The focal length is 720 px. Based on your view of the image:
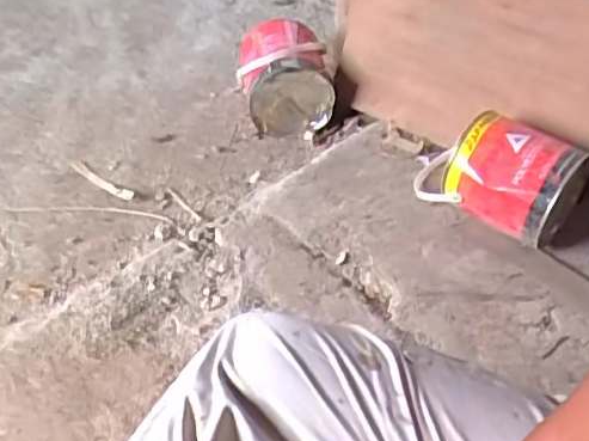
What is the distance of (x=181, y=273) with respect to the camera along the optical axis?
1073 mm

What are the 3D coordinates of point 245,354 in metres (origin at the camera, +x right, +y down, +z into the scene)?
(-0.038, 0.103, 0.553)

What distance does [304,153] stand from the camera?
4.280 ft

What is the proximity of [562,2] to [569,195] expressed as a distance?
11.19 inches

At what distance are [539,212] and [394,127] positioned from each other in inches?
13.86

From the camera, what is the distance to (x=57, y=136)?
1353 mm

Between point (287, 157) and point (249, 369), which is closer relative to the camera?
point (249, 369)

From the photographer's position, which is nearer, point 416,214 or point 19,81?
point 416,214

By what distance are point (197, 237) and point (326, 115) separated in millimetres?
346

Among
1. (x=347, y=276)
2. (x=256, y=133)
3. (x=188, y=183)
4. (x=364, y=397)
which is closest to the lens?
(x=364, y=397)

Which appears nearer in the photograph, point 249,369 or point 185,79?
point 249,369

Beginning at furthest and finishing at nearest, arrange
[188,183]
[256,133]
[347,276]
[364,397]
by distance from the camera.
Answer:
[256,133]
[188,183]
[347,276]
[364,397]

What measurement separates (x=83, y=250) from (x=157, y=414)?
59.8 centimetres

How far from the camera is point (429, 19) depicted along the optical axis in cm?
118.4

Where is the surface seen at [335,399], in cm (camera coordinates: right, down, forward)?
(3.0, 13.2, 52.5)

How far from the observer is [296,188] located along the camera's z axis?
3.833 ft

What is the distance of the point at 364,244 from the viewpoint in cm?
109.7

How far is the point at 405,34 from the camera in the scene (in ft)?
4.01

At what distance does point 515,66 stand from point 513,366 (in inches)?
19.25

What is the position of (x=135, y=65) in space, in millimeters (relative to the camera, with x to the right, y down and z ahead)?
(-334, -326, 1517)

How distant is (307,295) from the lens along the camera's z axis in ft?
3.35

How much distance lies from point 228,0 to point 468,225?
89.9 cm

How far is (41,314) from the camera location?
3.405 feet
